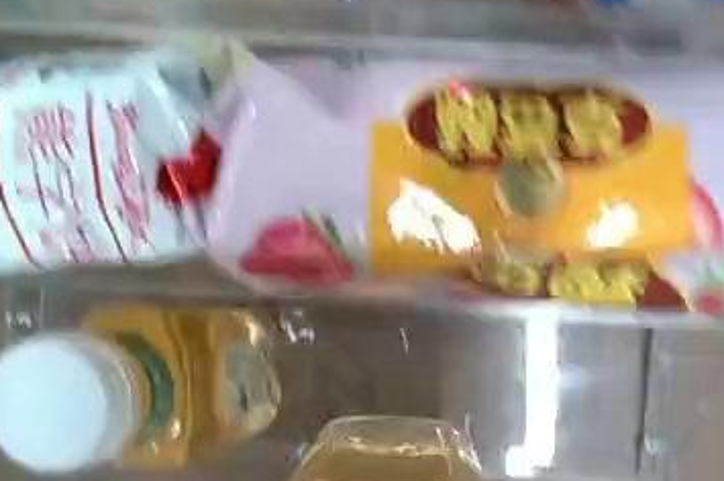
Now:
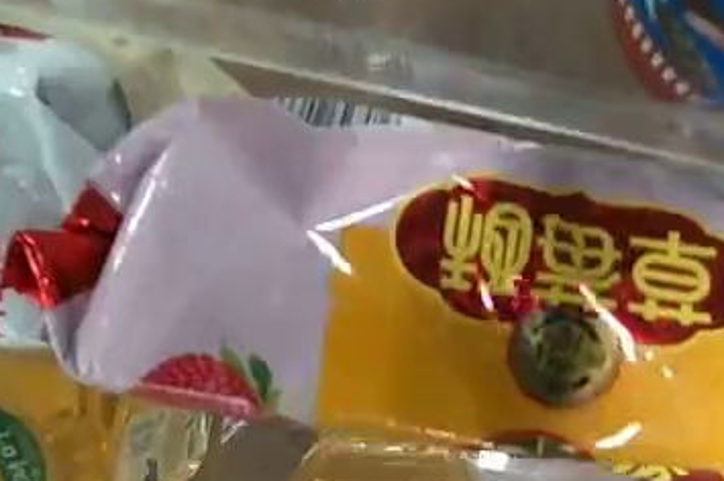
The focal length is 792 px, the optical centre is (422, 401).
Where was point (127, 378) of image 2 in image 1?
[242, 243]
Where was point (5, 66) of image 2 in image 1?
[133, 62]
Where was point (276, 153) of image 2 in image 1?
[320, 86]
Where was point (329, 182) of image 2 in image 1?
[357, 96]
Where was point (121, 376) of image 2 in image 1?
[238, 242]
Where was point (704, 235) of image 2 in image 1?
[613, 93]
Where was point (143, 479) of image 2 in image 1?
[238, 401]
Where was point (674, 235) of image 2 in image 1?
[592, 96]
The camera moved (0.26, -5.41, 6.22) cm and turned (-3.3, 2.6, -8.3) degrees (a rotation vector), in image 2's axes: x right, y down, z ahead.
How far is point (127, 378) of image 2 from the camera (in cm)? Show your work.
Match in image 1: (242, 243)
Lens distortion: small
With the camera's turn undone = (242, 243) rotated by (3.3, -2.6, 8.3) degrees = (230, 165)
Disparity in y = 165 - 378 = -213 px
Pixels from centre = 165 - 401 = -236 px
Depth = (focal length * move down - pixels from centre * move ahead) / disparity = (792 * (-5.41) - (-236) * 6.22) / (-213) = (-4284.72 - (-1467.92)) / (-213) = -2816.8 / (-213) = 13.2 cm
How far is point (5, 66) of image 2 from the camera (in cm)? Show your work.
Match in image 1: (133, 62)
Lens distortion: small
With the camera's turn undone = (133, 62) rotated by (3.3, -2.6, 8.3) degrees = (141, -43)
Disparity in x = 141 - 5 = 136 px
Pixels from centre = 141 - 422 = -281 px
Depth = (focal length * move right - pixels from centre * move ahead) / disparity = (792 * 0.26 - (-281) * 6.22) / 136 = (205.92 - (-1747.82)) / 136 = 1953.74 / 136 = 14.4 cm
